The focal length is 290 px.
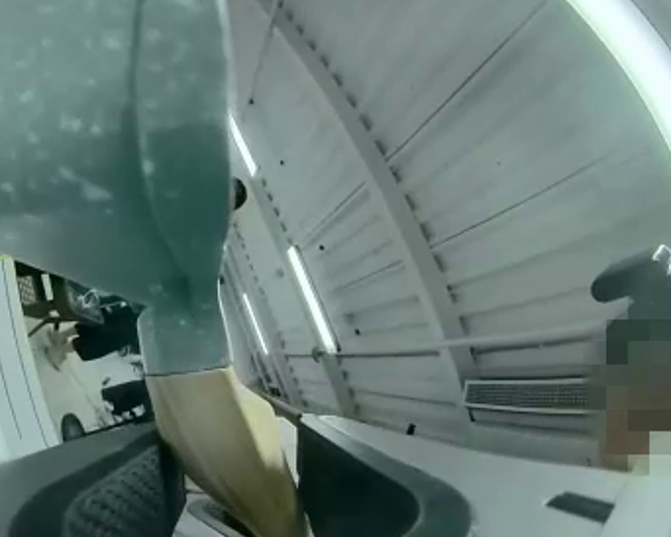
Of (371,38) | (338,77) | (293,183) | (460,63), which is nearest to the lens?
(460,63)

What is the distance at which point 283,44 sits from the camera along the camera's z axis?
2229mm

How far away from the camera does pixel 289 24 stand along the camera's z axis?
2284 mm

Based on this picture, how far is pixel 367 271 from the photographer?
2.82 meters

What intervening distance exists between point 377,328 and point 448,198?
1.48m

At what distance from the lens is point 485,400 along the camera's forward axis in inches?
68.60

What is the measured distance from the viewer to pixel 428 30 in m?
1.54

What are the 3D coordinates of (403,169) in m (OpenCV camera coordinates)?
(0.497, -0.693, 2.120)

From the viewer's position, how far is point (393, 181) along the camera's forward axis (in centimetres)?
217.0

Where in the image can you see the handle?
(244, 485)

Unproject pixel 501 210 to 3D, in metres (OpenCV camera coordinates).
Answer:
(0.945, -0.317, 1.671)

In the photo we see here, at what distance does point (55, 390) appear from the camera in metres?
1.46

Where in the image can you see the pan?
(85, 100)

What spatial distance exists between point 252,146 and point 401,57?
2592mm

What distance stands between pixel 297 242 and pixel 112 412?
2967 millimetres

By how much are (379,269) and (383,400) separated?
1521 millimetres

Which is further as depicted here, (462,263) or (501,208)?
(462,263)

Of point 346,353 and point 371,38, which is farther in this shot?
point 346,353

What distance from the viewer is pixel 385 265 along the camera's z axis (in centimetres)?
260.7
